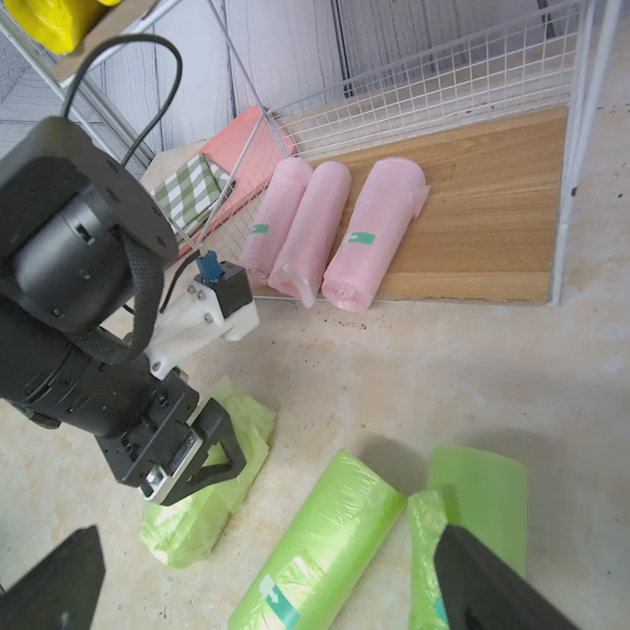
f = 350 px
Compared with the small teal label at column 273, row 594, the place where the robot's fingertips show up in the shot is higher.
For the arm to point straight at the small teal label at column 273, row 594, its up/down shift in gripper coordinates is 13 cm down.
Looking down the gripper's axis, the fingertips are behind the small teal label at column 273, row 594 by 6 cm.
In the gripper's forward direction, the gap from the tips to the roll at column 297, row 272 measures 24 cm.
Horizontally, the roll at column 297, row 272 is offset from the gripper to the right.
